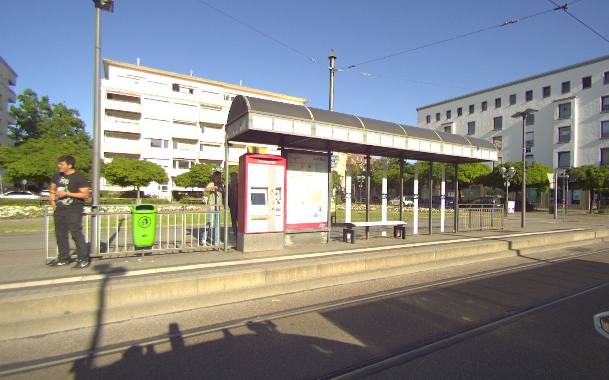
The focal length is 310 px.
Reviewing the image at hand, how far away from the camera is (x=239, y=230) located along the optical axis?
21.0ft

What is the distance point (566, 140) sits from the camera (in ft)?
132

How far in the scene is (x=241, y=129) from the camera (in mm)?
5629

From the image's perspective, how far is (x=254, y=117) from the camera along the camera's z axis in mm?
5415

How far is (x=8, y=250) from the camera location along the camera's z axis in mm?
6270

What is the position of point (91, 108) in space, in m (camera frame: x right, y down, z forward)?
(-3.71, -1.38, 5.37)

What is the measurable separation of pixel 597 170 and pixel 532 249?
31.1 m

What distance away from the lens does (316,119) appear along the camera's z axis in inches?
241

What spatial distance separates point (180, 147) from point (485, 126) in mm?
50321

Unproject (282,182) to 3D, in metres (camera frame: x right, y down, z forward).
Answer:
(-0.52, -0.21, 6.65)

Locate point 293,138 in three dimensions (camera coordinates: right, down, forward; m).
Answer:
(-0.32, -1.23, 7.37)

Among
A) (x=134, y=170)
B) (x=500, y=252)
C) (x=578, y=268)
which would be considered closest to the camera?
(x=578, y=268)

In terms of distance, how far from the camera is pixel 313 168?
24.9 ft

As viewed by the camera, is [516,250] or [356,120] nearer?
[356,120]

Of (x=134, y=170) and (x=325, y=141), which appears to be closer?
(x=325, y=141)

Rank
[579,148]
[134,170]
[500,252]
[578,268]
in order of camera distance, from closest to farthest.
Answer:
[578,268]
[500,252]
[134,170]
[579,148]

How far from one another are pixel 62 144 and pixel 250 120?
30.9m

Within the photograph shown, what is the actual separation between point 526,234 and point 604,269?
295 cm

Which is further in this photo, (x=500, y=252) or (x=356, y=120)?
(x=500, y=252)

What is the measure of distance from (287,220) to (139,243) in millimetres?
3030

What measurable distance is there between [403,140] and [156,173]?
97.0 ft

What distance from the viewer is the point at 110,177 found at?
30.0 metres

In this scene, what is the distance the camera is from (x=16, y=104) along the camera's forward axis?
57435 mm
